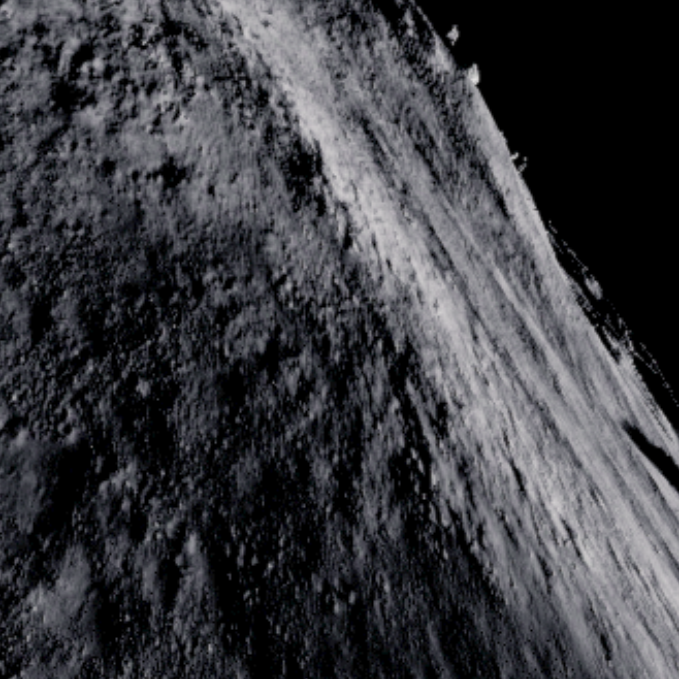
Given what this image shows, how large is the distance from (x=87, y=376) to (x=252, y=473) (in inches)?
139

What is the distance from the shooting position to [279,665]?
411 inches

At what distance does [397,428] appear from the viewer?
1748cm

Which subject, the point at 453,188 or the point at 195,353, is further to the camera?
the point at 453,188

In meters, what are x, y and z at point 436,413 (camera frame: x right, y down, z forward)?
(2.67, 1.97, 20.30)

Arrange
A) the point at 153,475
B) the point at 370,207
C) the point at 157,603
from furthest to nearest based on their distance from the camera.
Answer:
1. the point at 370,207
2. the point at 153,475
3. the point at 157,603

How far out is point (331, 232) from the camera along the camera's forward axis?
855 inches

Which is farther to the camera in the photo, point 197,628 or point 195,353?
point 195,353

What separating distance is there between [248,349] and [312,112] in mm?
21883

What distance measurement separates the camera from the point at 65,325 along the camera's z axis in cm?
1004

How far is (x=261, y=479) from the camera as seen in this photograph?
12096mm

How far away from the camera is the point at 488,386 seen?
2808cm

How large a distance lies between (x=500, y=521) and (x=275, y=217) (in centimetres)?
1021

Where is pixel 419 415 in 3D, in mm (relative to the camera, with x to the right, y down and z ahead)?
(2085, 1926, 19181)

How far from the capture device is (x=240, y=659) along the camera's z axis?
9921 millimetres

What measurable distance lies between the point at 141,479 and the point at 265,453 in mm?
3040

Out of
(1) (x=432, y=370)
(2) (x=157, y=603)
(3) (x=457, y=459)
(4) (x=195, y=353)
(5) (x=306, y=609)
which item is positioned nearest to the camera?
(2) (x=157, y=603)

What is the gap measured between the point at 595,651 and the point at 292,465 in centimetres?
1135

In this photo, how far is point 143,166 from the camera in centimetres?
1397

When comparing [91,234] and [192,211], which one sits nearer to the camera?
[91,234]

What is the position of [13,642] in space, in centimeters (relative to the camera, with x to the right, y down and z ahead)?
(-360, 327, 747)

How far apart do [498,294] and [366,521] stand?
41.2 m

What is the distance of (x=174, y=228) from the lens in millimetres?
13794
